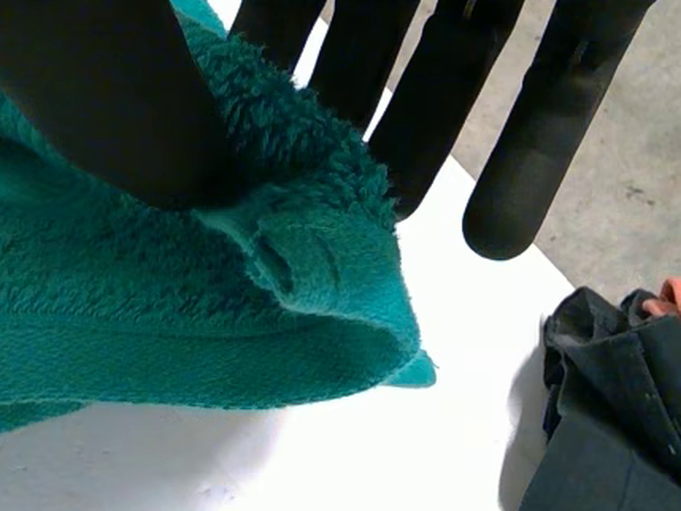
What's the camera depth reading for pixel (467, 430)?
28.6 cm
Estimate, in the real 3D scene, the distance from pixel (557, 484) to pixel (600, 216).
44.8 cm
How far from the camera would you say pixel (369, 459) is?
22.3 cm
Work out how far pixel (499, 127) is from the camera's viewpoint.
65.0 cm
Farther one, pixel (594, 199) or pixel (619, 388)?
pixel (594, 199)
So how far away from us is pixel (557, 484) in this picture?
25.1 cm
